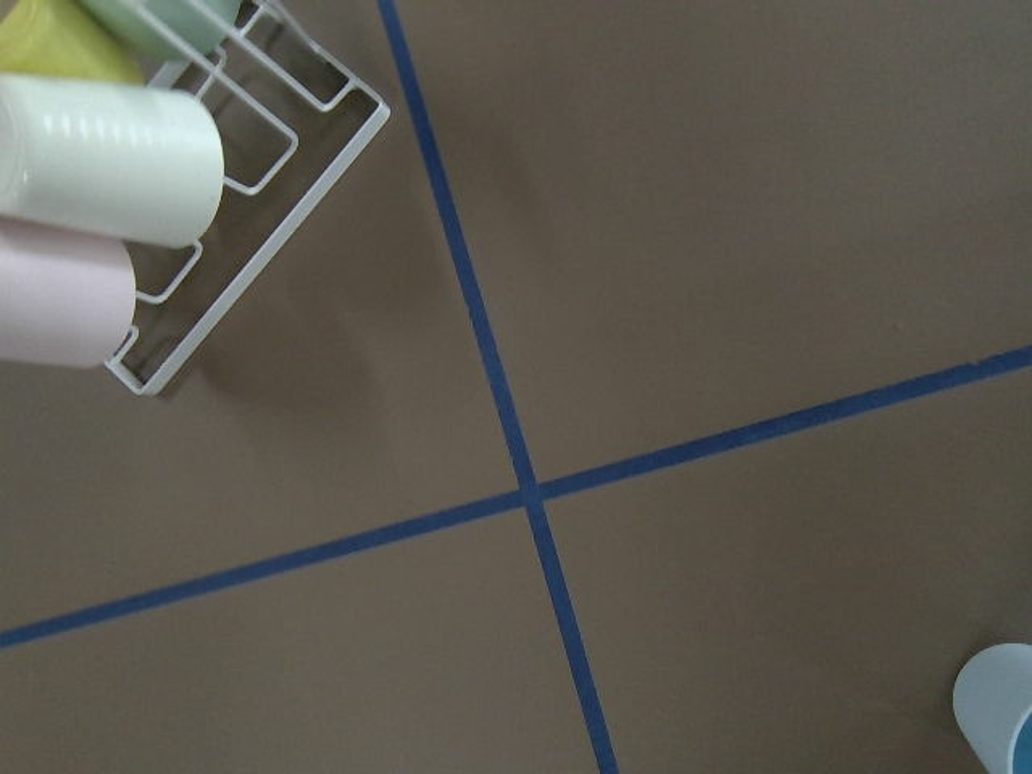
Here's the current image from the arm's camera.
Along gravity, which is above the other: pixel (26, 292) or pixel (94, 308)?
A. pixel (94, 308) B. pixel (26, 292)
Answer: B
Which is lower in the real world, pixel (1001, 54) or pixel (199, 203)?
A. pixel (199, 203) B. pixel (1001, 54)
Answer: B
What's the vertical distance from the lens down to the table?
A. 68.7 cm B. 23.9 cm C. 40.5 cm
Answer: C
